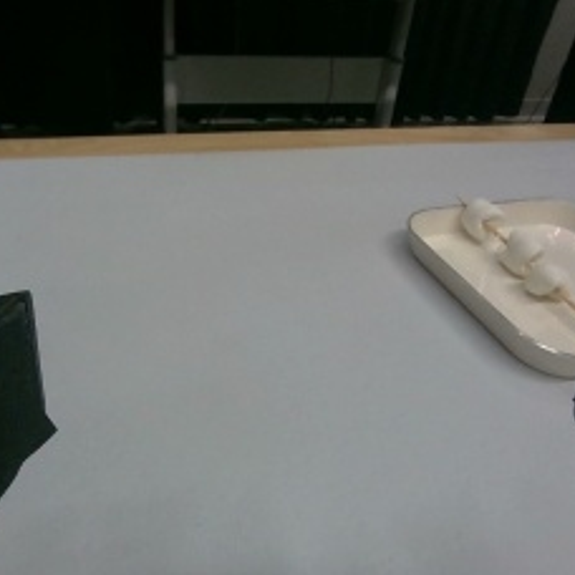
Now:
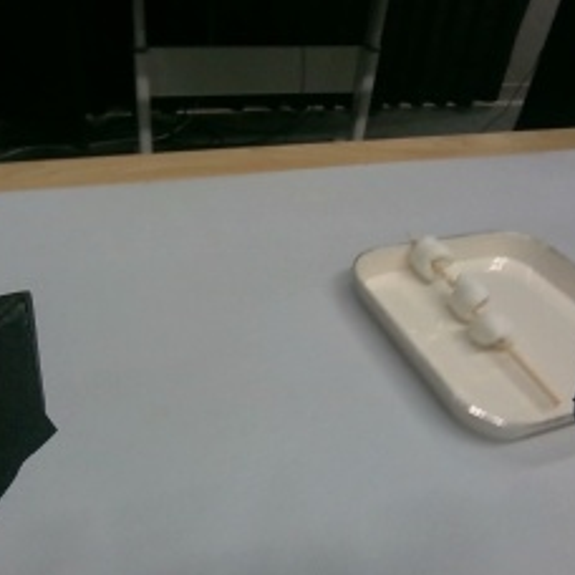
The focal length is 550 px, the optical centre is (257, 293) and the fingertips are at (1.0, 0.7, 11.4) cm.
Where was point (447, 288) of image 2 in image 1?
[500, 245]
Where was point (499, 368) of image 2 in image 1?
[556, 317]
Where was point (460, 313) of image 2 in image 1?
[513, 268]
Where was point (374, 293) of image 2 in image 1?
[431, 247]
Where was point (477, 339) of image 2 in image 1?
[533, 290]
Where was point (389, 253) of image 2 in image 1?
[441, 215]
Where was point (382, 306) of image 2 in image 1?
[439, 259]
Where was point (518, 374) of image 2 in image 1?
out of view
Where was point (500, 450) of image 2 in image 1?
[564, 385]
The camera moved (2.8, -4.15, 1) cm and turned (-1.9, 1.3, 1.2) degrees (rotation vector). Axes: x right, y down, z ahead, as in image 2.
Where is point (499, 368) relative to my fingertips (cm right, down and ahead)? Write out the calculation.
Match in image 1: (556, 317)
Lens distortion: small
With the camera's turn undone = (556, 317) rotated by (1.9, -1.3, -1.2) degrees = (540, 293)
Disparity in y = 293 - 368 = -75 px
Pixels from centre = 293 - 293 = 0 px
Depth = (focal length * move down - pixels from centre * move ahead) / disparity = (550 * (-4.15) - 0 * 1) / (-75) = (-2282.5 - 0) / (-75) = -2282.5 / (-75) = 30.4 cm
Right of the camera = (x - centre x) * depth / focal length = (499 - 257) * 30.4 / 550 = 13.4 cm
Down from the camera = (y - centre y) * depth / focal length = (368 - 293) * 30.4 / 550 = 4.1 cm
Offset = (right, down, depth) - fingertips = (13.4, 4.1, 30.4) - (1.0, 0.7, 11.4) = (12.4, 3.4, 19.0) cm
Between the fingers? no
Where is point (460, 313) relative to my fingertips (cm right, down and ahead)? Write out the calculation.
Match in image 1: (513, 268)
Lens distortion: small
With the camera's turn undone = (513, 268) rotated by (1.9, -1.3, -1.2) degrees = (498, 245)
Disparity in y = 245 - 313 = -68 px
Pixels from centre = 245 - 293 = -48 px
Depth = (focal length * move down - pixels from centre * move ahead) / disparity = (550 * (-4.15) - (-48) * 1) / (-68) = (-2282.5 - (-48)) / (-68) = -2234.5 / (-68) = 32.9 cm
Right of the camera = (x - centre x) * depth / focal length = (460 - 257) * 32.9 / 550 = 12.1 cm
Down from the camera = (y - centre y) * depth / focal length = (313 - 293) * 32.9 / 550 = 1.2 cm
Offset = (right, down, depth) - fingertips = (12.1, 1.2, 32.9) - (1.0, 0.7, 11.4) = (11.1, 0.5, 21.5) cm
Between the fingers? no
